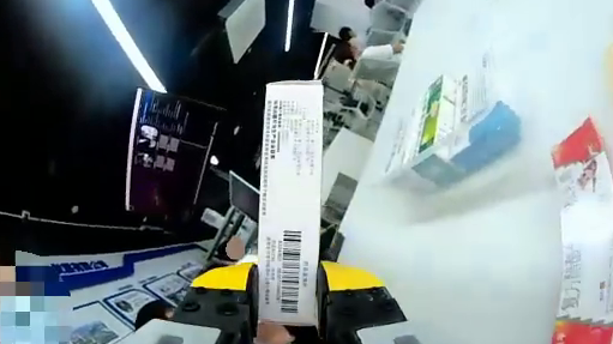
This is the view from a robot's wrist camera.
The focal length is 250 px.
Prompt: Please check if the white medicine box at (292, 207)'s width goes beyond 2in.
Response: no

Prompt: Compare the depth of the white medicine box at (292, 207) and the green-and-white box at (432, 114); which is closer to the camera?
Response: The white medicine box, I think.

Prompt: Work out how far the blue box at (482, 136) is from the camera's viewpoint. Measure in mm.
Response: That's 178mm.

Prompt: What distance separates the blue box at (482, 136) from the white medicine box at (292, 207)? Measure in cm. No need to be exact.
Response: roughly 19cm

